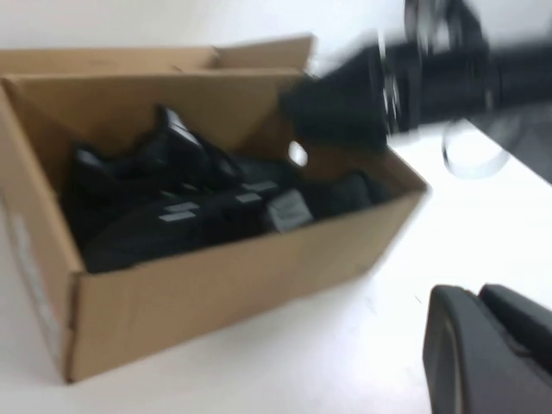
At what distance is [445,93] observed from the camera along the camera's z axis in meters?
0.33

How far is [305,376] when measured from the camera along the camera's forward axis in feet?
1.44

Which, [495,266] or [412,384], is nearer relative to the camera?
[412,384]

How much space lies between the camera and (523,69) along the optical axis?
0.32 m

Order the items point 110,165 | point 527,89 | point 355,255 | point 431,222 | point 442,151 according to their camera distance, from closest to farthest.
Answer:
1. point 527,89
2. point 110,165
3. point 355,255
4. point 431,222
5. point 442,151

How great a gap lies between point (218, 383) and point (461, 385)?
1.195ft

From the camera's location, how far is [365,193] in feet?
1.50

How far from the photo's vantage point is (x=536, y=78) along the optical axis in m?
0.32

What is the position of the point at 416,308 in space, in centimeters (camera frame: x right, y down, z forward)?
(14.6, 9.2, 53.6)

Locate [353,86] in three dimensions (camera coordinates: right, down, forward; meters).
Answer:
(0.052, -0.086, 0.339)

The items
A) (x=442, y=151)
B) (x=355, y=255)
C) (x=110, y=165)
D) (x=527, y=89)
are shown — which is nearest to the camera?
(x=527, y=89)

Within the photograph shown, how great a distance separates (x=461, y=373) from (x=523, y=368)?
0.034ft

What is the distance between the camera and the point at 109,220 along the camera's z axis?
420 millimetres

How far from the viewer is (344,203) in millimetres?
449

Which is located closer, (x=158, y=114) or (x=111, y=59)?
(x=158, y=114)

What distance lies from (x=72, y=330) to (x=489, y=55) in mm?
310

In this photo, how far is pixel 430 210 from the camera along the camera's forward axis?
677 millimetres

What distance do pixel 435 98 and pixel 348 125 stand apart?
0.06 m

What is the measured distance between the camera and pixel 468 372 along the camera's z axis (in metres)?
0.07

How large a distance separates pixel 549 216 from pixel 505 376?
0.77 metres

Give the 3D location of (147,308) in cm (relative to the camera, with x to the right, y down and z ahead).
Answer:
(-8.3, 5.9, 34.7)

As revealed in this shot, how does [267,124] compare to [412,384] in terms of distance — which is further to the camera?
[267,124]

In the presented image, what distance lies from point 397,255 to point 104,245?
33.4 centimetres
